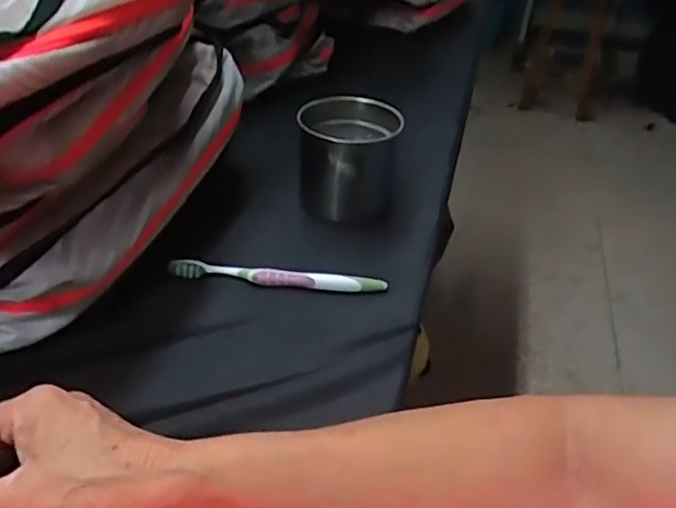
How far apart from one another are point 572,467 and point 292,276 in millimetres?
284

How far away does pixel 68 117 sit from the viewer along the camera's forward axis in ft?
1.425

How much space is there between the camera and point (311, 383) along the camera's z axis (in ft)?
1.508

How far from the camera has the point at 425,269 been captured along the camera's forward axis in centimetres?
58.3

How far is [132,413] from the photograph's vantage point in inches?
17.18

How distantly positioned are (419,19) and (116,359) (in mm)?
989

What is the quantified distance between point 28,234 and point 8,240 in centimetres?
1.3

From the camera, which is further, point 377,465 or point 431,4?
point 431,4

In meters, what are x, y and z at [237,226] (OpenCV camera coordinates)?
(-0.103, -0.028, 0.645)

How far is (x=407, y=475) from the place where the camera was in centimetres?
32.3

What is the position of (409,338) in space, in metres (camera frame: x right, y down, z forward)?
(0.058, 0.068, 0.508)

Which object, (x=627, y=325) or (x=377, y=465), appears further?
(x=627, y=325)

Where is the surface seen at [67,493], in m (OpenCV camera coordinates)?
(-0.131, 0.116, 0.306)

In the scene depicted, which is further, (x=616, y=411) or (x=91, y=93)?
(x=91, y=93)

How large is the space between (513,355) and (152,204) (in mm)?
1326

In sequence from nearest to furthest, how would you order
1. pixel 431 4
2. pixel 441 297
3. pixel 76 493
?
pixel 76 493, pixel 431 4, pixel 441 297

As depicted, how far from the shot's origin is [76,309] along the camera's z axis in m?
0.463

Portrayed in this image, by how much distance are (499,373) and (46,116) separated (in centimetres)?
142.2

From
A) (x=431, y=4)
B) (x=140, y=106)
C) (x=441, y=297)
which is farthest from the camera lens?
(x=441, y=297)

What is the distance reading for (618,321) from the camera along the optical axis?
1683 millimetres

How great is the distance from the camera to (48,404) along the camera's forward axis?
1.072 feet

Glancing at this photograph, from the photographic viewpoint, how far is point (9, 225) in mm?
438

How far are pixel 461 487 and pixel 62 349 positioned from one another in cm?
30.3
